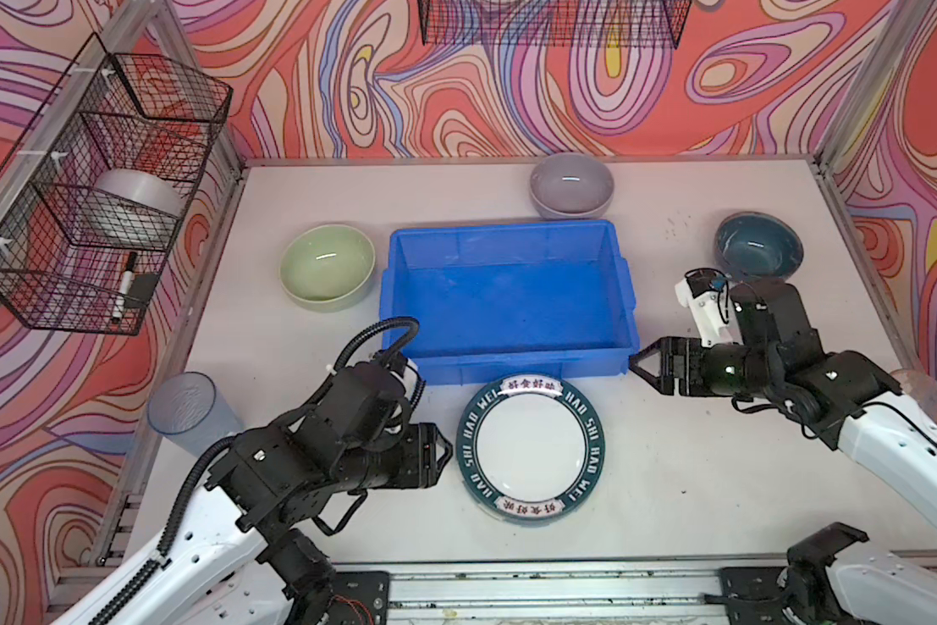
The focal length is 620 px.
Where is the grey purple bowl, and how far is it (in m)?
(574, 185), 1.158 m
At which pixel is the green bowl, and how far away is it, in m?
(323, 267), 1.053 m
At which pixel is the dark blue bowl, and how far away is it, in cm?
(746, 240), 107.5 cm
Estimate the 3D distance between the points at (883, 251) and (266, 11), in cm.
115.6
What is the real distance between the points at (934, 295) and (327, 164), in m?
1.11
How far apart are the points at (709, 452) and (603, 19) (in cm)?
70.7
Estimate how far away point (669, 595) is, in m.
0.76
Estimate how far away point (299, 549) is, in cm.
66.9
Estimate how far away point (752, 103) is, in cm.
119.0
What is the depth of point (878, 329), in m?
1.01
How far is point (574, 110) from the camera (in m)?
1.21
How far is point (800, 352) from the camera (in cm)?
61.8
